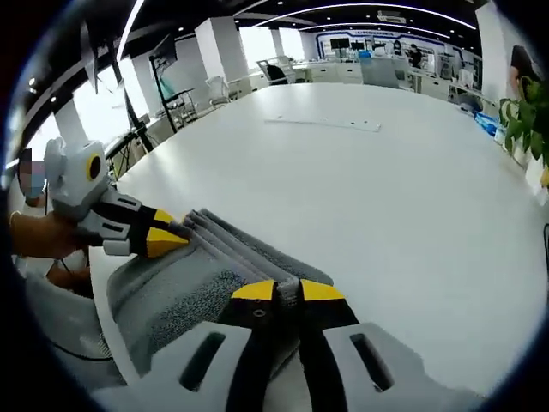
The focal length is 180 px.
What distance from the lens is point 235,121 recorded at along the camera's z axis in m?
0.528

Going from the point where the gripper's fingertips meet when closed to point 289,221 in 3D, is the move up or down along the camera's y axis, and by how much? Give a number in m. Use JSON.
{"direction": "up", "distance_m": 0.034}

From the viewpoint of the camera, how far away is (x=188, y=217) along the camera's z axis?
0.201 metres

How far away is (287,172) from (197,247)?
163mm

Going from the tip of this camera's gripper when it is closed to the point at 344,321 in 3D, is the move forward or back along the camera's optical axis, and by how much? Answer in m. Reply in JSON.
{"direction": "back", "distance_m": 0.064}

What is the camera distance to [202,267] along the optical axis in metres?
0.149

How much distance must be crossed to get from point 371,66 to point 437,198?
2.438 m

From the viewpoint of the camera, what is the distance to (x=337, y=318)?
0.066 m

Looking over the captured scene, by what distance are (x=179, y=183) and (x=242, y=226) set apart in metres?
0.203

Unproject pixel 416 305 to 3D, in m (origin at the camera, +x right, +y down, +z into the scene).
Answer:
(0.112, 0.088, 0.102)

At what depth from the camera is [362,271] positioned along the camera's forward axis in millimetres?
141

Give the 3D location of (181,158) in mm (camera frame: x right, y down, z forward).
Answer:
(-268, -114, 416)

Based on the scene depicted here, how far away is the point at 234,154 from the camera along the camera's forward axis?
348mm

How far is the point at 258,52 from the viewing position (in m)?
4.024

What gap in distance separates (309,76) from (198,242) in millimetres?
3257

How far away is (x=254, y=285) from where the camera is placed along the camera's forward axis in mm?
96

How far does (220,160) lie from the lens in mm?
345

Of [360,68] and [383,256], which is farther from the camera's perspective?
[360,68]

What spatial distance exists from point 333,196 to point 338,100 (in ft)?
1.495

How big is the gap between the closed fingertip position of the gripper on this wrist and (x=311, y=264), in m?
0.033

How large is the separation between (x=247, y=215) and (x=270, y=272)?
98 mm

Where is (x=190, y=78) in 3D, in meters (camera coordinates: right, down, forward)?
(-2.342, -3.100, 3.352)

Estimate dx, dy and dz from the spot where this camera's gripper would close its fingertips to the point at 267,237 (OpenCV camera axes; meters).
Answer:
(-0.028, -0.017, 0.062)

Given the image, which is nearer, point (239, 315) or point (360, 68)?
point (239, 315)

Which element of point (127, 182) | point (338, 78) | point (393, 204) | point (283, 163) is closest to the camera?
point (393, 204)

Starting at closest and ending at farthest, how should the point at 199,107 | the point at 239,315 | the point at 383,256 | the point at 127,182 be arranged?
the point at 239,315 < the point at 383,256 < the point at 127,182 < the point at 199,107

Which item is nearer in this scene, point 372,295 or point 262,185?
point 372,295
